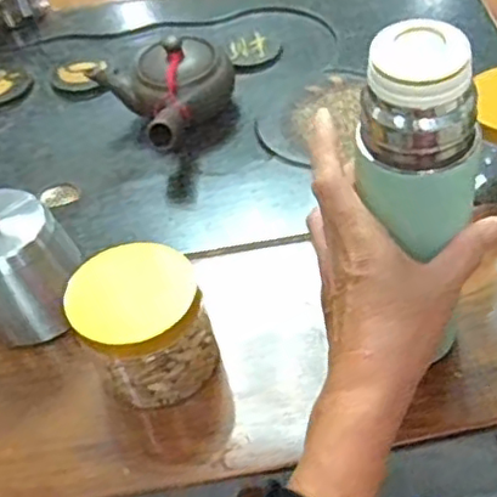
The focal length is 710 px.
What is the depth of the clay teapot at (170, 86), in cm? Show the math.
Opposite edges: (129, 110), (220, 48)
Physical size ≈ 10.4 cm
Apparent size = √((220 − 129)² + (110 − 48)²) = 110 px
Depth = focal length × physical size / apparent size = 710 × 10.4 / 110 = 67.1 cm
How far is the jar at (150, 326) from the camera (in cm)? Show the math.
Opposite edges: (113, 247), (168, 407)
Physical size ≈ 11.6 cm
Apparent size = √((168 − 113)² + (407 − 247)²) = 169 px
Depth = focal length × physical size / apparent size = 710 × 11.6 / 169 = 48.7 cm
